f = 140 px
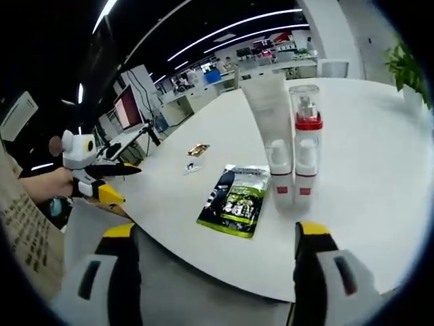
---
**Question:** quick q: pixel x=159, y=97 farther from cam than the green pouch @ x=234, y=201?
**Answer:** yep

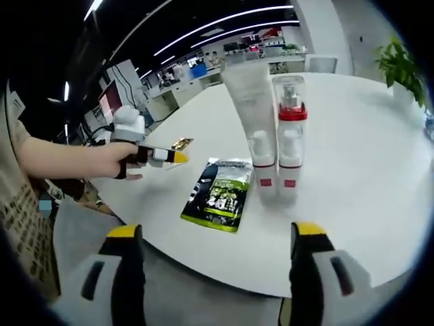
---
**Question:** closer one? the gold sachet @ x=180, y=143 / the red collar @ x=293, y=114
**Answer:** Looks like the red collar.

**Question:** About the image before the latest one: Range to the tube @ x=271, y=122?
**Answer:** It's about 0.174 meters away.

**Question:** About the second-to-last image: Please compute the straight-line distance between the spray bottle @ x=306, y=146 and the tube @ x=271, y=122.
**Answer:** About 0.063 meters.

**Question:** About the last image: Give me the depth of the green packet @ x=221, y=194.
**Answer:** Depth: 0.253 meters.

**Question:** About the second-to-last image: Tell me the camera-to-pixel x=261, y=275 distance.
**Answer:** That's 0.137 meters.

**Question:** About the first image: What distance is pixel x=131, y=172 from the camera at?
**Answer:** I'd estimate 0.306 meters.

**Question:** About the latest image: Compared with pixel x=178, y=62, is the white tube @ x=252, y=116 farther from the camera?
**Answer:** nope

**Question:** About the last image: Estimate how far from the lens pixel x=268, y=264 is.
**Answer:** 0.139 meters from the camera.

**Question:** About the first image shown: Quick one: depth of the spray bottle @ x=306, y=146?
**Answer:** Roughly 0.126 meters.

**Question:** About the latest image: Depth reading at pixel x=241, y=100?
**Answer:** That's 0.167 meters.

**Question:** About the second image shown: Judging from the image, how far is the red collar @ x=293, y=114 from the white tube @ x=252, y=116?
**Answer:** I'd say 0.054 meters.

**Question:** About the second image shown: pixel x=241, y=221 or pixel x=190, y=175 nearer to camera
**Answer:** Pixel x=241, y=221 is closest.

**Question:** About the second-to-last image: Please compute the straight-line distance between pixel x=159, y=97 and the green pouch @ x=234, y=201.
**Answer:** About 4.108 meters, straight-line.

